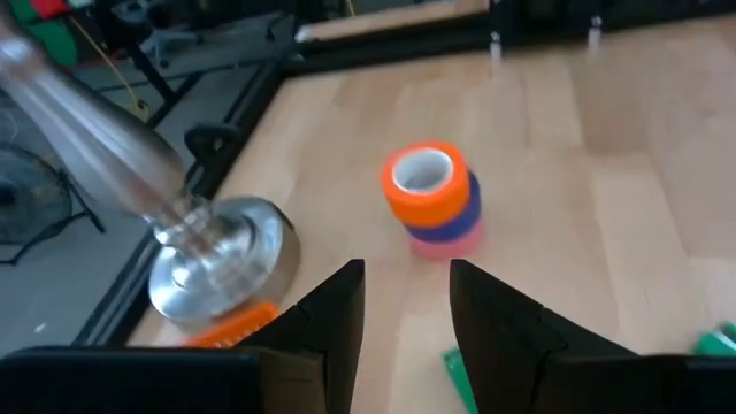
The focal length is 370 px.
To line up with the orange basket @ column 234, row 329, the gripper must shift left.
Viewed through the wrist-mounted camera, the orange basket is displaced vertically from the gripper's boresight by 4 in down.
The gripper's remaining advance to be level with the orange basket is 4 in.
